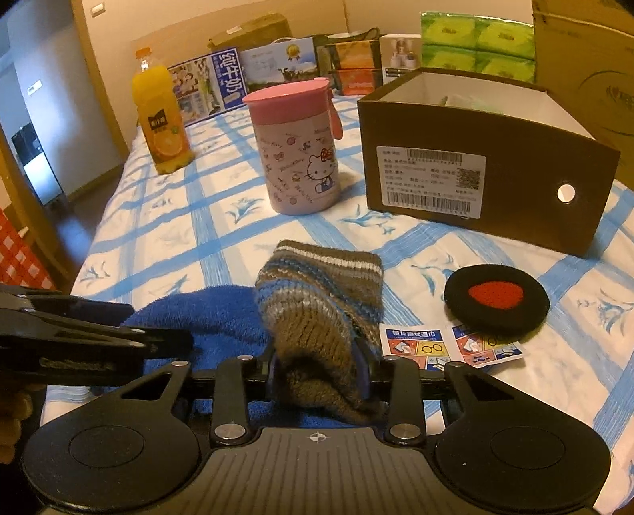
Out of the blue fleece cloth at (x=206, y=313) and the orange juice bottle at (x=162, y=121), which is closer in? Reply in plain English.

Comparing the blue fleece cloth at (x=206, y=313) with the orange juice bottle at (x=162, y=121), the nearer to the camera is the blue fleece cloth.

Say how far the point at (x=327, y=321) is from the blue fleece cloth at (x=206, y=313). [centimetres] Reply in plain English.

A string stretched from the point at (x=327, y=321) to the blue fleece cloth at (x=206, y=313) would measure 10.4 centimeters.

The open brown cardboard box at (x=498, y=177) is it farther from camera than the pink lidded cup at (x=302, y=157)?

No

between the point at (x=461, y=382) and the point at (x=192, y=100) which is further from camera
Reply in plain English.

For the point at (x=461, y=382) versus the point at (x=192, y=100), the deeper object is the point at (x=192, y=100).

